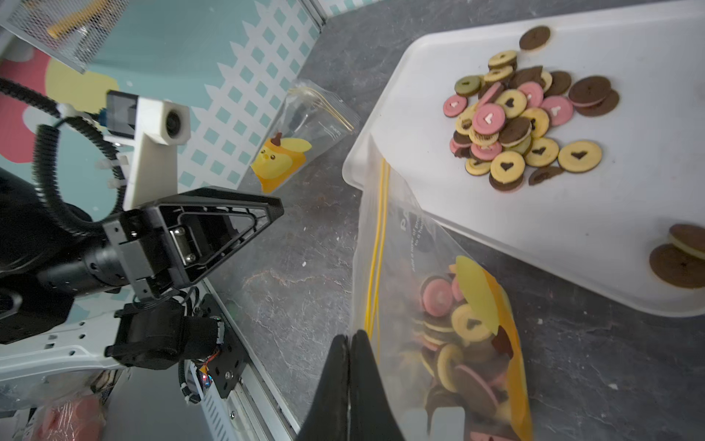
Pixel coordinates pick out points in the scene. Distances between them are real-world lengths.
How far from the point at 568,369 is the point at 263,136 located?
0.757 metres

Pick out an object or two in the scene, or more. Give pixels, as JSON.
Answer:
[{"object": "clear bag", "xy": [438, 243]}]

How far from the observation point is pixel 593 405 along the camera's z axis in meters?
0.183

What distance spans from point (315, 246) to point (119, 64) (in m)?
0.528

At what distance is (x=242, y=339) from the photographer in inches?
16.69

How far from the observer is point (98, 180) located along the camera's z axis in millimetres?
528

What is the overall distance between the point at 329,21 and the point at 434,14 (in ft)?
1.148

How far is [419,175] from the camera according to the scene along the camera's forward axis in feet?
1.107

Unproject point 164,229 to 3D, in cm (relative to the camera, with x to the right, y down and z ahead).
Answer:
(-13.7, 1.1, 18.6)

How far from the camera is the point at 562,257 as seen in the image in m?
0.221

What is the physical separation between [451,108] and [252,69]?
1.839ft

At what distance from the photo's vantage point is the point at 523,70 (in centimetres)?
28.8

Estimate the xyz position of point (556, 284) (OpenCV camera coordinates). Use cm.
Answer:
(18.7, 5.9, 21.9)

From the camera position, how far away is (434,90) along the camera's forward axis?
37.5 cm

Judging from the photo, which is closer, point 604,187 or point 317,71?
point 604,187

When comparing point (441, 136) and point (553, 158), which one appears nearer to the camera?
point (553, 158)

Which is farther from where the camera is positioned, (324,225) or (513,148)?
(324,225)

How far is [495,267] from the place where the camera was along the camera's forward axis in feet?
0.820
